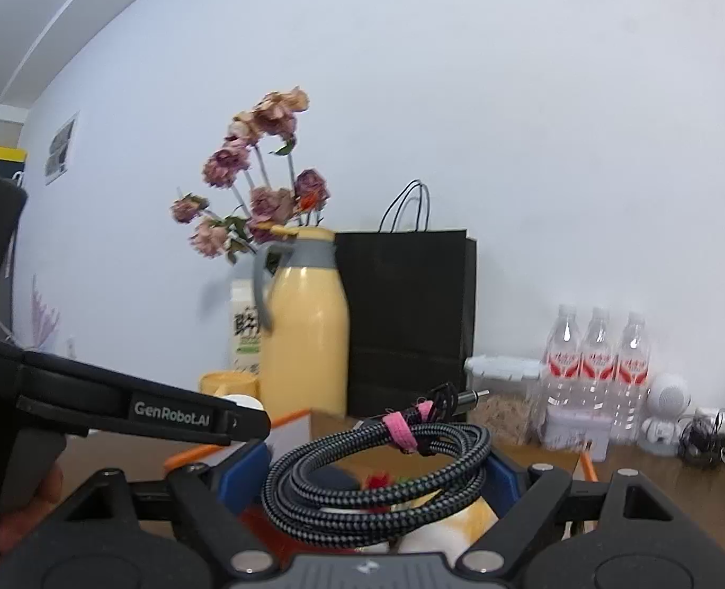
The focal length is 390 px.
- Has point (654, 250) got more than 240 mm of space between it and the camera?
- Yep
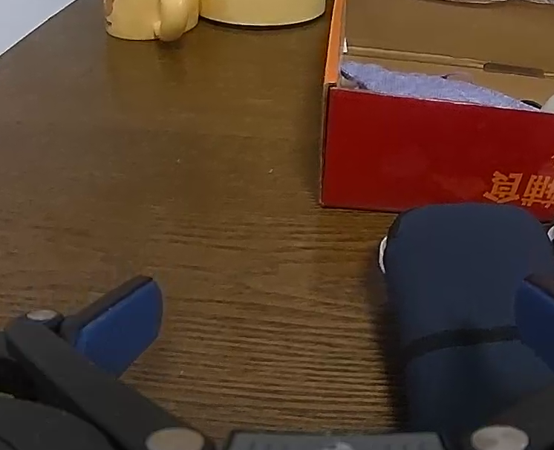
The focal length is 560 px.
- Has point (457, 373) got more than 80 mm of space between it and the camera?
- Yep
